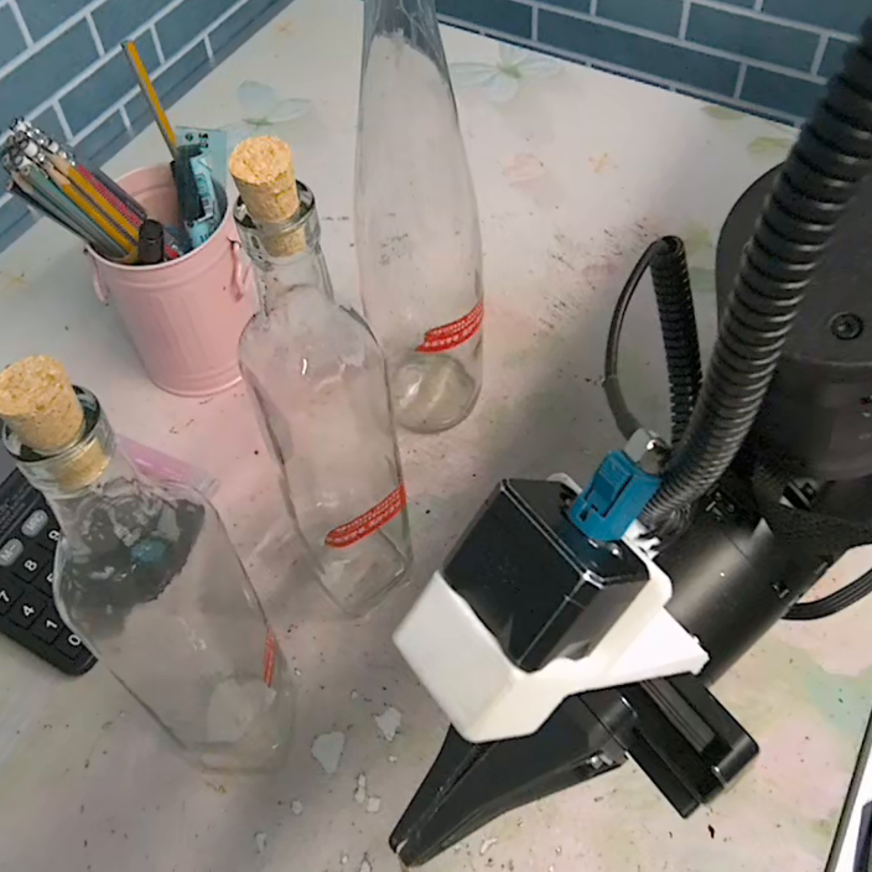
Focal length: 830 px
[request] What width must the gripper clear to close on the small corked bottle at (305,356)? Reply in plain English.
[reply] I'd put it at 6.0 cm.
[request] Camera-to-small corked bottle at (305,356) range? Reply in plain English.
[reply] The camera is 35.0 cm from the small corked bottle at (305,356).
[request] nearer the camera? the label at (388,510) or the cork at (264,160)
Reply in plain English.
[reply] It's the cork.
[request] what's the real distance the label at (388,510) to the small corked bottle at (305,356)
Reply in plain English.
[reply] It's about 11.4 cm.
